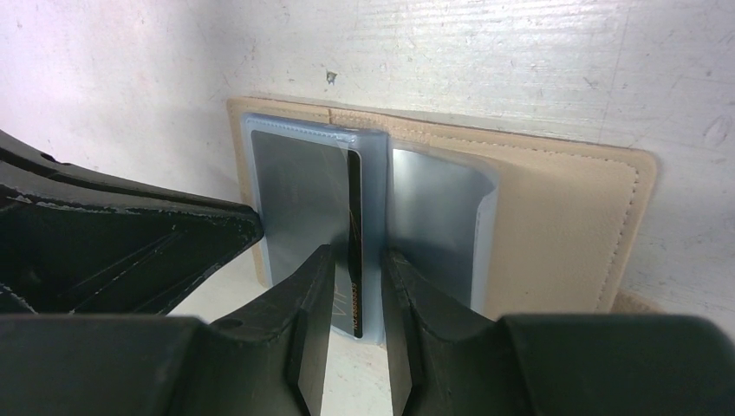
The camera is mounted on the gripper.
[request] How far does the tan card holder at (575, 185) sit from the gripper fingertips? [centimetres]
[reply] 8.0 cm.
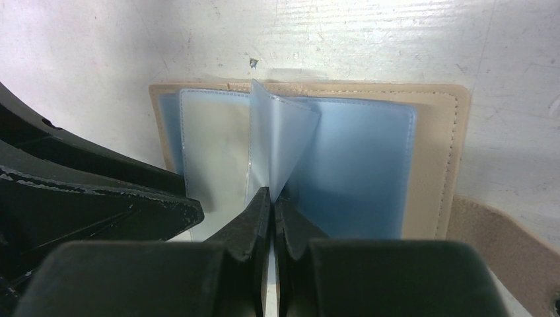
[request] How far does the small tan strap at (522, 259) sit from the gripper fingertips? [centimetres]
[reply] 10.2 cm.
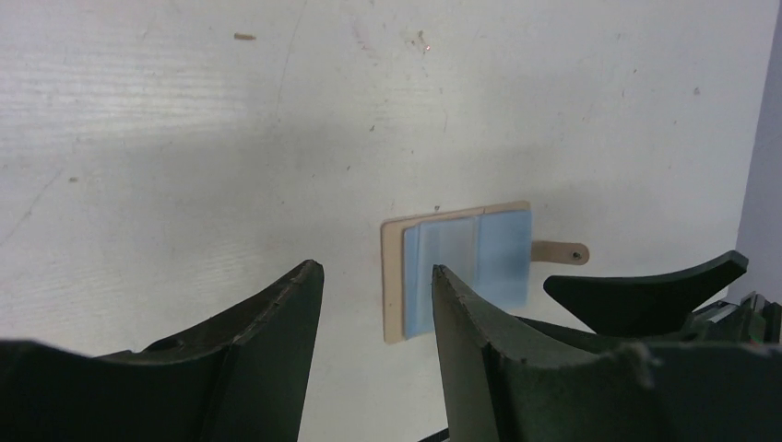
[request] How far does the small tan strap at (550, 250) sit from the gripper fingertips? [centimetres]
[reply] 28.7 cm.
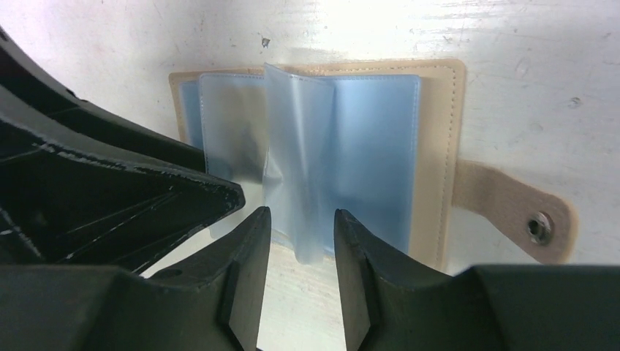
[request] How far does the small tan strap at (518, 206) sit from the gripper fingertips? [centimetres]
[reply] 8.7 cm.
